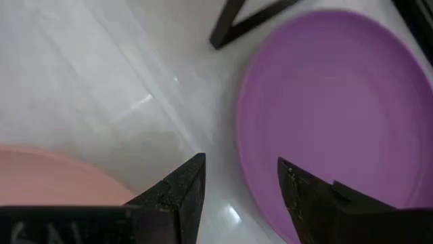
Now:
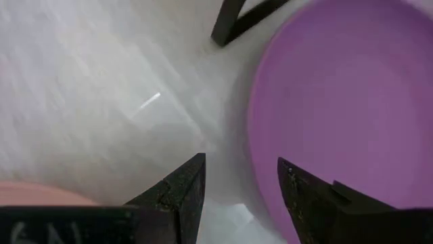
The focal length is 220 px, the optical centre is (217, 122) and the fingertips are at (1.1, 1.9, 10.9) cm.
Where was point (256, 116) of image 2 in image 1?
[243, 117]
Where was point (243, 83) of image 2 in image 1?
[234, 85]
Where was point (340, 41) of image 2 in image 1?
[320, 52]
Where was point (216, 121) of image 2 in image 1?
[205, 122]
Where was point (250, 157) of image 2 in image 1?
[239, 157]
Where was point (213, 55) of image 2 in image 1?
[208, 57]
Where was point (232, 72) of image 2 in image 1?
[225, 74]
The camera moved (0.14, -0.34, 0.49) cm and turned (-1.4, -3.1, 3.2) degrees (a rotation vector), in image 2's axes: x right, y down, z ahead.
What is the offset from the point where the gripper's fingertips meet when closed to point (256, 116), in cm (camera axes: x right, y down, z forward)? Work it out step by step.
In image 1: (243, 117)
Lens distortion: small
Corrected for the turn = (243, 117) rotated by (1.4, 3.1, -3.2) degrees = (255, 110)
Shift in y = 110 - 116 = -6 px, too small to triangulate
Estimated depth ≈ 14.5 cm
Right of the camera = (x - centre x) · depth / focal length = (256 - 217) · 14.5 / 220 = 2.6 cm
Down from the camera = (y - centre y) · depth / focal length = (116 - 122) · 14.5 / 220 = -0.4 cm
Offset = (right, down, depth) - fingertips = (2.6, -0.4, 14.5) - (1.1, 1.9, 10.9) = (1.5, -2.3, 3.6) cm
Between the fingers? no
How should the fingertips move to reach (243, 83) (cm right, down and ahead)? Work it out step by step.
In image 1: (234, 85)
Lens distortion: small
Corrected for the turn = (234, 85) rotated by (1.4, 3.1, -3.2) degrees = (244, 78)
Shift in y = 78 - 83 = -5 px, too small to triangulate
Estimated depth ≈ 14.9 cm
Right of the camera = (x - centre x) · depth / focal length = (243 - 217) · 14.9 / 220 = 1.8 cm
Down from the camera = (y - centre y) · depth / focal length = (83 - 122) · 14.9 / 220 = -2.6 cm
Offset = (right, down, depth) - fingertips = (1.8, -2.6, 14.9) - (1.1, 1.9, 10.9) = (0.7, -4.5, 4.0) cm
Between the fingers? no
